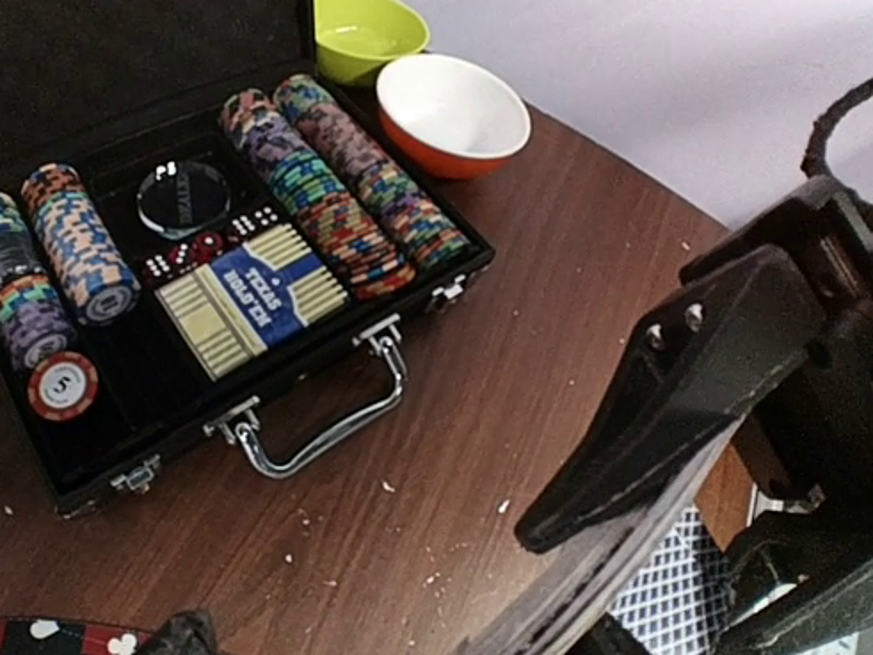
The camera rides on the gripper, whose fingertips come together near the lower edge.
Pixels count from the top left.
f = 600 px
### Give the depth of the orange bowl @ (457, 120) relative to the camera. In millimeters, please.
447mm

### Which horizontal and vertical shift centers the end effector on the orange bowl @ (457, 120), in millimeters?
Right 49mm / up 54mm

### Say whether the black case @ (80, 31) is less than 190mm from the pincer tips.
No

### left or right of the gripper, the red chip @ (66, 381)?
Left

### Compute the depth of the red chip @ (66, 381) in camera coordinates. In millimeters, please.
280mm

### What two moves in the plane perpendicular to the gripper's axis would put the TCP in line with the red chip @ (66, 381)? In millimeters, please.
Left 170mm / down 52mm

